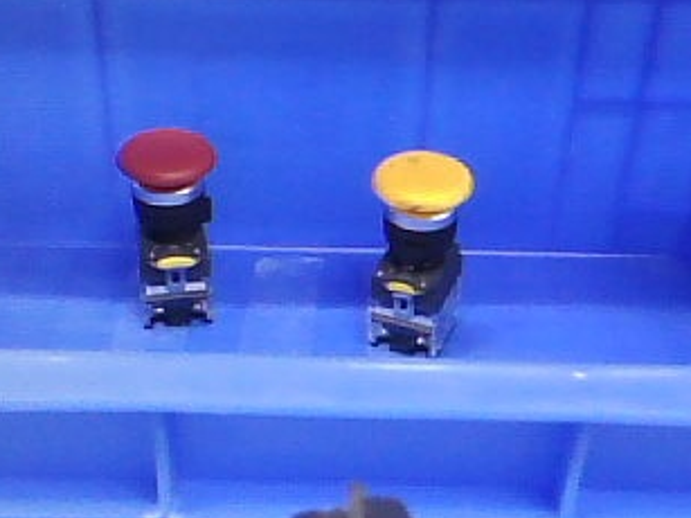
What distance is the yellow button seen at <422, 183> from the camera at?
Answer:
Around 0.422m.
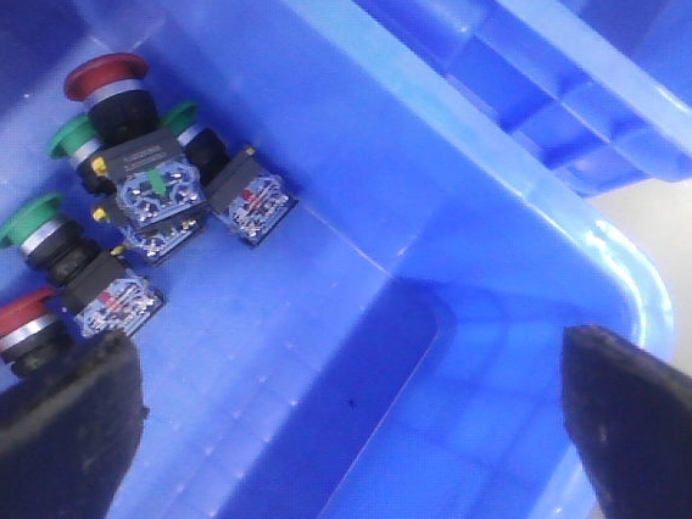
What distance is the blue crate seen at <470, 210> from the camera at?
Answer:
Around 0.215m.
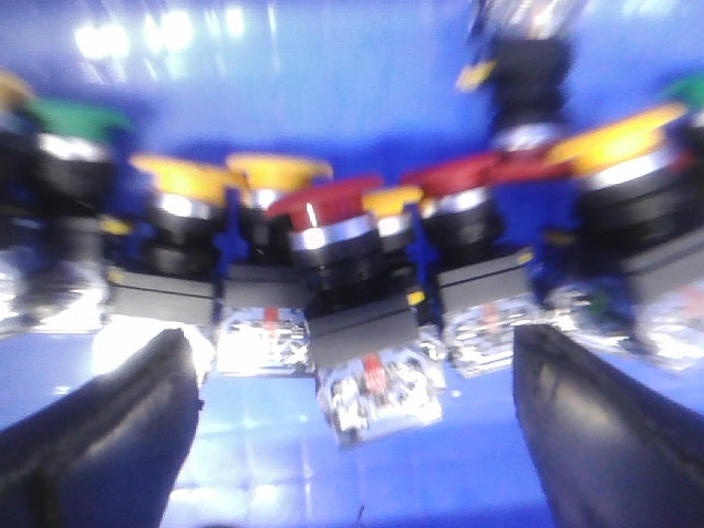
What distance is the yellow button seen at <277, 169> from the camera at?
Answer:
Around 0.186m.
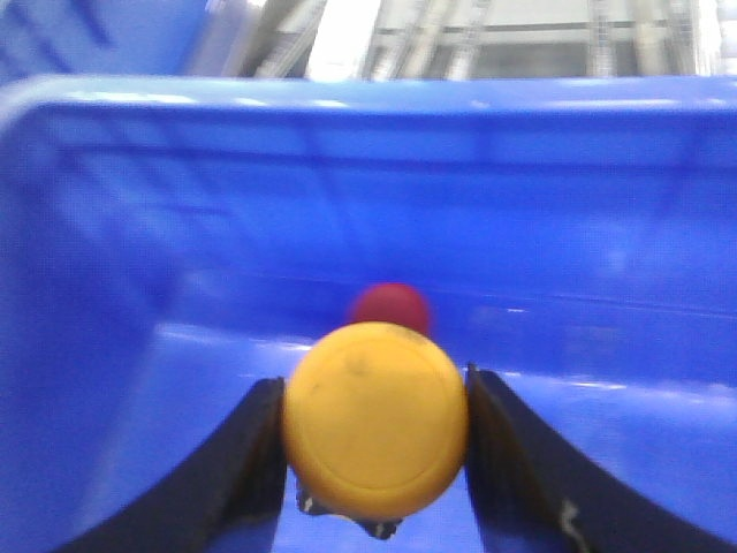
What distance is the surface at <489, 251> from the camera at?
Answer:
Around 0.285m.
